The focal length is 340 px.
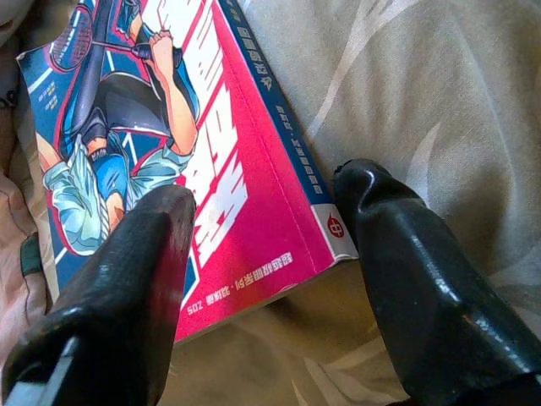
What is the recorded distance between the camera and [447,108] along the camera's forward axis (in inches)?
3.19

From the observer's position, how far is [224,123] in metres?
0.115

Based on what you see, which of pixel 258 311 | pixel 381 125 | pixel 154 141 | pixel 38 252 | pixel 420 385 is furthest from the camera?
pixel 38 252

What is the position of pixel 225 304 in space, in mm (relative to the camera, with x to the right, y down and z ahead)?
(-13, 34, 107)

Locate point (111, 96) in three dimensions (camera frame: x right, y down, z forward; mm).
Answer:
(-77, -50, 168)

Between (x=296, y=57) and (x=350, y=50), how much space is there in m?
0.018

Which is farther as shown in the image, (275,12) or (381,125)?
(275,12)

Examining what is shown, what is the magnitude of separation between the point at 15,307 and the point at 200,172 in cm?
19.1

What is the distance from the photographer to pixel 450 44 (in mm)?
80

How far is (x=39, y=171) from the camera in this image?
25.3 centimetres

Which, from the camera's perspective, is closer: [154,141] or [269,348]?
[269,348]

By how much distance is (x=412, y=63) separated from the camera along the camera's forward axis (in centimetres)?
8.5

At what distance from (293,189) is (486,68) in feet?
0.175

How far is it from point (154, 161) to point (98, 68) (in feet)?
0.260

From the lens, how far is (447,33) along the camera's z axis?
8.1 cm

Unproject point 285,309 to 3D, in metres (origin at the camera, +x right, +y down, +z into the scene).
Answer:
(0.006, 0.035, 0.108)

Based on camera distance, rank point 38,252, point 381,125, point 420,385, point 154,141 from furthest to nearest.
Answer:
point 38,252 > point 154,141 > point 381,125 > point 420,385

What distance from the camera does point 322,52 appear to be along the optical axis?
99mm

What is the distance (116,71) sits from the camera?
0.550 feet

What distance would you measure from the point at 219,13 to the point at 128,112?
0.063 m

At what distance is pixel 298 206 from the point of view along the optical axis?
3.57 inches

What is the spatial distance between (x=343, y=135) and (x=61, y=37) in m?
0.209

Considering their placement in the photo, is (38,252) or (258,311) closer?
(258,311)
